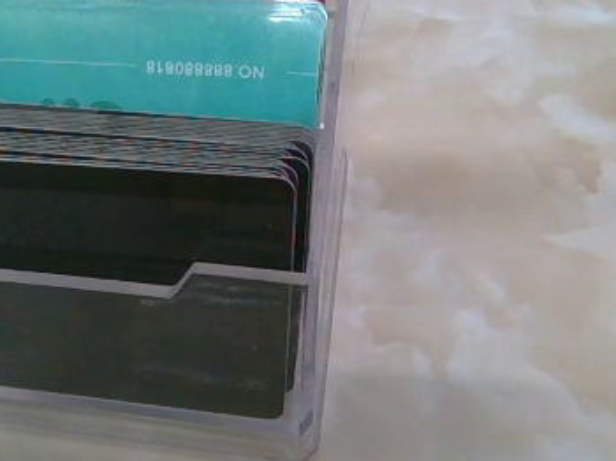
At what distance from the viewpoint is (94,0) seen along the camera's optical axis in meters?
0.159

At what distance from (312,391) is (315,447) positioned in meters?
0.014

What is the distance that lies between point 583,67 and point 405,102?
0.201 ft

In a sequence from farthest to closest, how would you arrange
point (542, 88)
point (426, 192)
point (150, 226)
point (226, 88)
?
point (542, 88) > point (426, 192) > point (226, 88) > point (150, 226)

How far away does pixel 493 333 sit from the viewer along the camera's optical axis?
174mm

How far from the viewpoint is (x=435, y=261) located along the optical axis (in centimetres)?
18.8

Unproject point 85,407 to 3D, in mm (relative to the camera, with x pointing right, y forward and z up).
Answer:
(-53, 158, -42)

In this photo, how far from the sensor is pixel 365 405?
161 mm

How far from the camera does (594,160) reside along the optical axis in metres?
0.212

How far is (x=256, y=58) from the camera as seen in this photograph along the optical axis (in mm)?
154

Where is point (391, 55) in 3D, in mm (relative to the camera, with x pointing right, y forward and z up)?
(28, 244, 60)

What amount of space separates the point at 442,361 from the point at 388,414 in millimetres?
20

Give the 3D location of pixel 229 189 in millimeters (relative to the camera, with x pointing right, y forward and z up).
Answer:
(-15, 128, 8)

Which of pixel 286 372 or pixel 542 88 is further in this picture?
pixel 542 88

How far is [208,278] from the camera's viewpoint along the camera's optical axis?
0.129 metres

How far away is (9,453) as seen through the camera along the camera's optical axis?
0.151 metres

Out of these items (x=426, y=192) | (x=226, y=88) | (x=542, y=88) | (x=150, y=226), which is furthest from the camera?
(x=542, y=88)

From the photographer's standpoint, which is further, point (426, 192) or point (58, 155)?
point (426, 192)

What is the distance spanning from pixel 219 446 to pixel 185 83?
8.2 cm

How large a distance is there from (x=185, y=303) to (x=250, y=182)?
27 millimetres

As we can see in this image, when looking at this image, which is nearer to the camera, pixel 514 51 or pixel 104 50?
pixel 104 50

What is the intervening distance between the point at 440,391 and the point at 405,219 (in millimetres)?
53

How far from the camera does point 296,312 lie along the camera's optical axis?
134 mm
